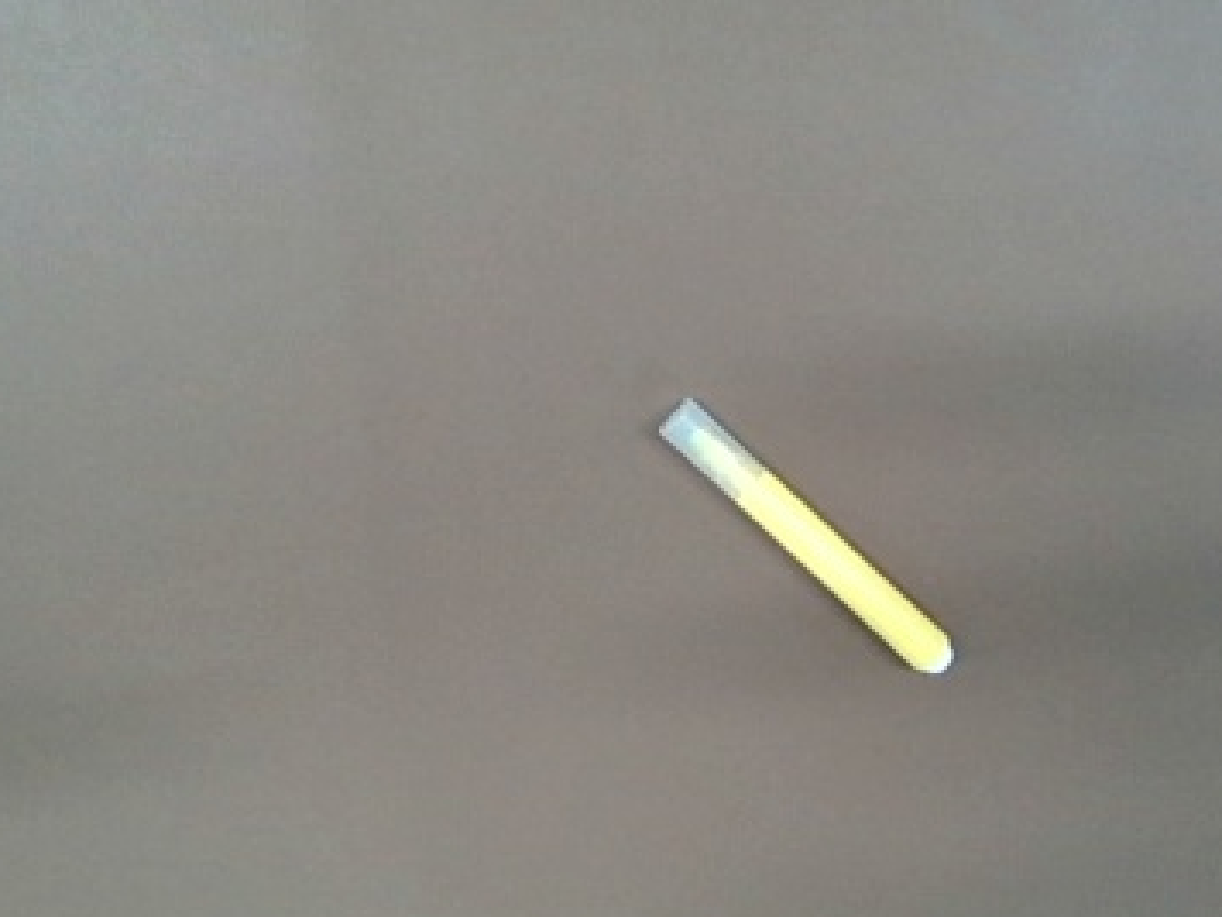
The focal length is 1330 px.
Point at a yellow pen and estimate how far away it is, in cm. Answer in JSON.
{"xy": [695, 434], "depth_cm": 44.3}
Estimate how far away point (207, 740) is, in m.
0.47
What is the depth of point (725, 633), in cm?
47.0
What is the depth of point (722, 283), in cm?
43.5
